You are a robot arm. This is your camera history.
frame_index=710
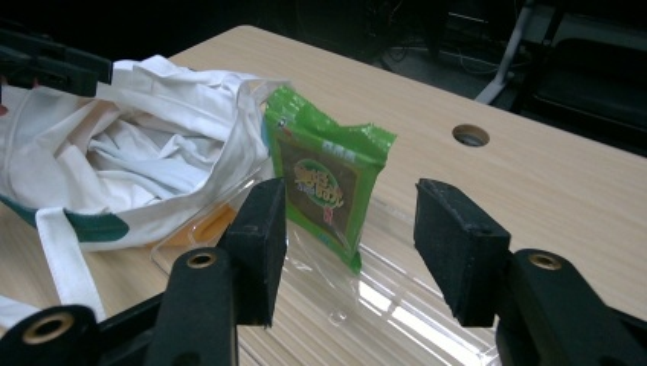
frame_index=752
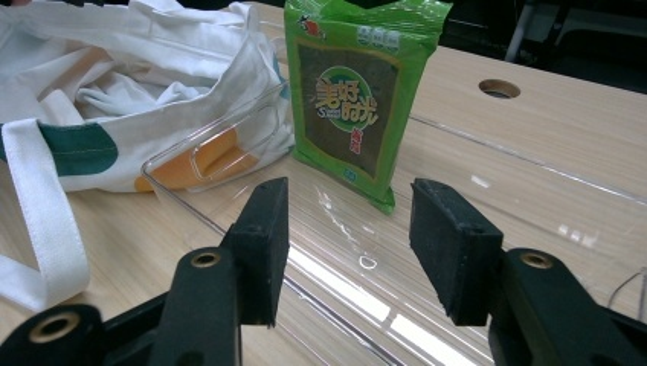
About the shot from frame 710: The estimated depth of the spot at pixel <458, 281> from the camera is eight centimetres.
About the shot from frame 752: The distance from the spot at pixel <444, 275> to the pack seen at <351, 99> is eighteen centimetres.
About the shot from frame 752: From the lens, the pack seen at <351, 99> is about twenty-four centimetres away.
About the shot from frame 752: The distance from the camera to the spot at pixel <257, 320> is eight centimetres.
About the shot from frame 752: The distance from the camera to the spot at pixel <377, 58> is twenty centimetres.
